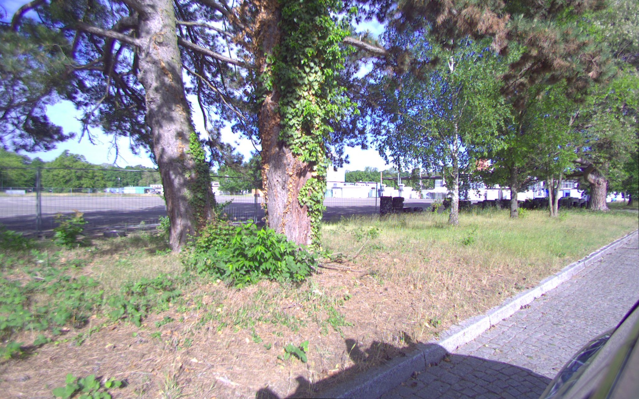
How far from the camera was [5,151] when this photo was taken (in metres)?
9.72

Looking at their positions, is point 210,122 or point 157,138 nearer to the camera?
point 157,138

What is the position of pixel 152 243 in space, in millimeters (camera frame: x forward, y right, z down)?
(7641, -3758, 1075)

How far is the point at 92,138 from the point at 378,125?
8.89m

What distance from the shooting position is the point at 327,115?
4.48 m

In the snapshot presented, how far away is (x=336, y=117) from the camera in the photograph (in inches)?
190

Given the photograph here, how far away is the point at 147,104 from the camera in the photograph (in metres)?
5.99

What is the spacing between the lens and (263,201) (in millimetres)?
5001

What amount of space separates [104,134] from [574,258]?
1438 centimetres

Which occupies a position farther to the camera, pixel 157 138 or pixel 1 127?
pixel 1 127

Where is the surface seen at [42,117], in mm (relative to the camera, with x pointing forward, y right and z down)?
(9442, -7783, -2160)

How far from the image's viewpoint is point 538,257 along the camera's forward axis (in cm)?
680

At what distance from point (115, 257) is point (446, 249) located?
636 centimetres

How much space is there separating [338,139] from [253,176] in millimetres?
7811

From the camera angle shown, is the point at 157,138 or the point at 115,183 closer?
the point at 157,138

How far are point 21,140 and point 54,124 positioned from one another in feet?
4.76

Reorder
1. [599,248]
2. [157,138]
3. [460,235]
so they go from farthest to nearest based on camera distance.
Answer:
[599,248] → [460,235] → [157,138]

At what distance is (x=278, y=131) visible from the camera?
468cm

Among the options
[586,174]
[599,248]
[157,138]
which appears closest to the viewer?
[157,138]

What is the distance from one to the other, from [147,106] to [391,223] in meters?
8.69

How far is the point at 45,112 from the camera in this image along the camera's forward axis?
978 centimetres

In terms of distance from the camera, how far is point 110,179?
10.6m

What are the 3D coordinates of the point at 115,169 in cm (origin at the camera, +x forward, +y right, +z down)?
(1066, -643, -82)
